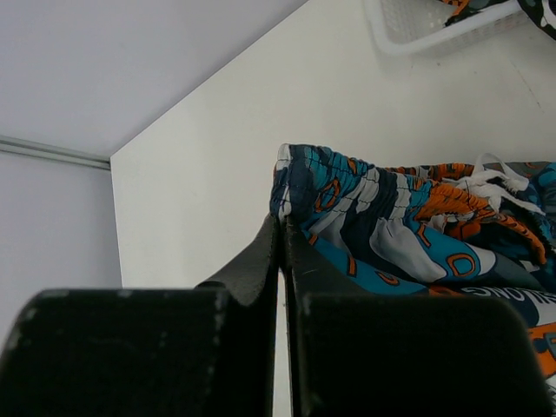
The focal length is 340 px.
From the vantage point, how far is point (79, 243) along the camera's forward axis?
841mm

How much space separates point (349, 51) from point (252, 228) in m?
0.34

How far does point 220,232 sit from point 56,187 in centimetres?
48.6

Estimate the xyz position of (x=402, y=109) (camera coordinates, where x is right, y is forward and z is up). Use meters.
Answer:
(0.163, 0.486, 0.135)

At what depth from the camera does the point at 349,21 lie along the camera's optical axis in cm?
56.7

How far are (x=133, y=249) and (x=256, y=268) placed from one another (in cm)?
82.7

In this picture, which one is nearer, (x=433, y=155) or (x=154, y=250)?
(x=433, y=155)

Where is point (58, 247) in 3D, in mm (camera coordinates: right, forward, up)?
(-540, 799, -99)

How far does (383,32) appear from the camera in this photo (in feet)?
1.40

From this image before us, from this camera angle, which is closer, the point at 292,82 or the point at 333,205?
the point at 333,205

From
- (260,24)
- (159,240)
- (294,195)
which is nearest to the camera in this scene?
(294,195)

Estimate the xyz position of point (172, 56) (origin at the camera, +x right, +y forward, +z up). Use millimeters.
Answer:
(-195, 580, 252)

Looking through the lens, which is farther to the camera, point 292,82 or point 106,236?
point 106,236

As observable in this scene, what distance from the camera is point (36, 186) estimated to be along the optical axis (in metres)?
0.81

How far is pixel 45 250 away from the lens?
774 mm

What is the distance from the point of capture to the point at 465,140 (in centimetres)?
43.0

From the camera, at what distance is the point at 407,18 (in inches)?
17.02

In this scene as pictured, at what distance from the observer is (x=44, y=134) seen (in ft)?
2.23

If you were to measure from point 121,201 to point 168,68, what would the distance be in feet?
1.43

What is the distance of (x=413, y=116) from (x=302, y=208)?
1.274ft

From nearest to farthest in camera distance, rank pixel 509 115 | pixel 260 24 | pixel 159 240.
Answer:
pixel 509 115 < pixel 260 24 < pixel 159 240

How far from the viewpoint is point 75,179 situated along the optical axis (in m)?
0.84

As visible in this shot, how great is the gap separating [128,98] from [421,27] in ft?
1.69
